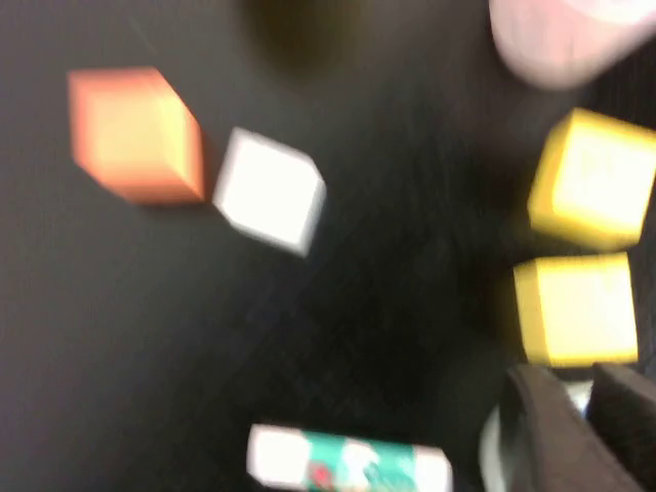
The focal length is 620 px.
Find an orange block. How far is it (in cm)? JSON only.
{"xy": [135, 133], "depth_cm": 27.7}
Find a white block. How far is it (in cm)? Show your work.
Position in the image: (270, 194)
Opposite edges: (221, 172), (320, 210)
Size in the image = √((320 - 221)² + (210 - 172)²) = 106 px
Physical size ≈ 5.3 cm
Depth = focal length × physical size / size in the image = 620 × 5.3 / 106 = 31.0 cm
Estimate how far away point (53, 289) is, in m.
0.309
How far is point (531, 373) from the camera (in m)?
0.109
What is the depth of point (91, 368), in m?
0.303
